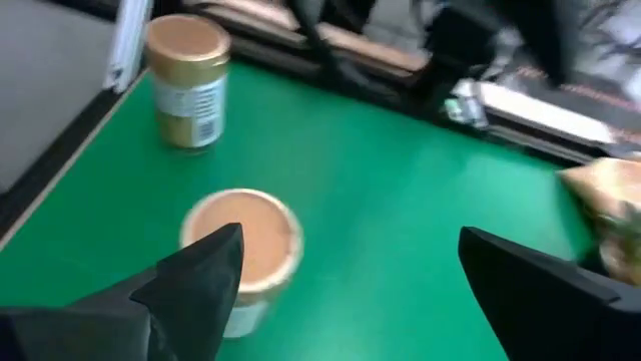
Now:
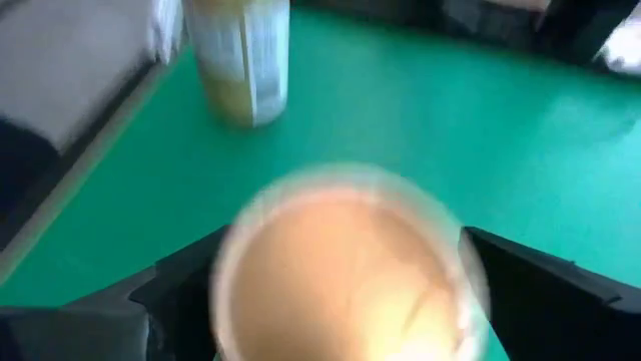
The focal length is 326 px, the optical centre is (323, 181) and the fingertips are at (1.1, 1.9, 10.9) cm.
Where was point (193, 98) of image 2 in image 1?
[146, 126]
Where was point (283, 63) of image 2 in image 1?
[221, 113]
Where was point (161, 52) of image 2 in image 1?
[118, 87]
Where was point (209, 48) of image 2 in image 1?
[164, 98]
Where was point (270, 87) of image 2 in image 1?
[209, 129]
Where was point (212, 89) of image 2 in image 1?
[164, 124]
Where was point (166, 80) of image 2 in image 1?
[123, 105]
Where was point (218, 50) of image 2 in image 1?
[172, 101]
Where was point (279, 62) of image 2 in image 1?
[217, 113]
